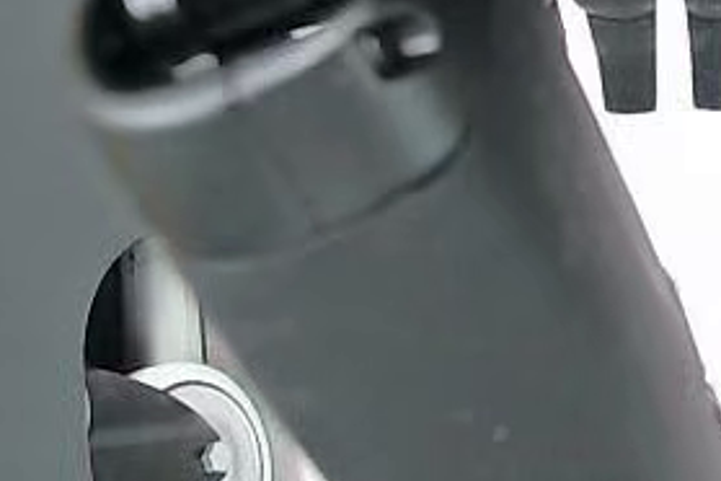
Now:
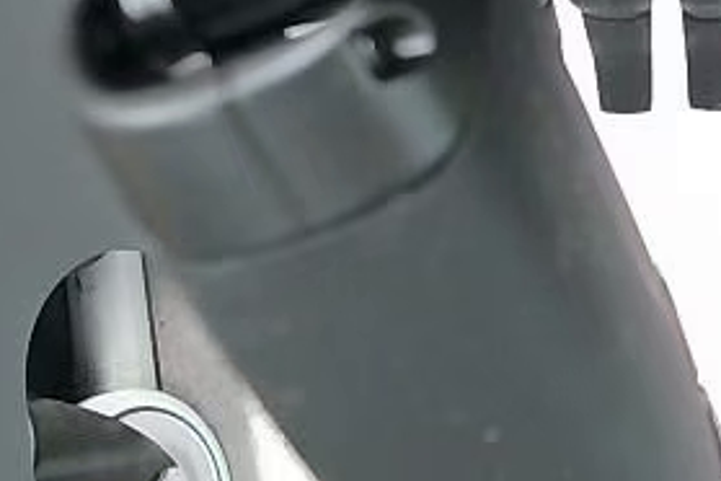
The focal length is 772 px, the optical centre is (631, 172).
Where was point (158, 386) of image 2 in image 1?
[205, 361]
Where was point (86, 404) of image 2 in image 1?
[138, 377]
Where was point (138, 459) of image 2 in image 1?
[185, 431]
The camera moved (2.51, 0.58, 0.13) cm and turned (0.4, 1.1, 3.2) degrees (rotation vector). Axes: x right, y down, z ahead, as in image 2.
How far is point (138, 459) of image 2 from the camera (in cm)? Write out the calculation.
Same point in image 1: (185, 431)
Lens distortion: small
With the camera's turn undone = (185, 431) rotated by (-0.4, -1.1, -3.2) degrees = (179, 465)
Parallax in x = 179 − 138 = 41 px
Pixels from centre = 179 − 631 = -452 px
Depth = (focal length × move right − pixels from centre × move ahead) ÷ parallax = (772 × 2.51 − (-452) × 0.13) ÷ 41 = (1937.72 − (-58.76)) ÷ 41 = 1996.48 ÷ 41 = 48.7 cm
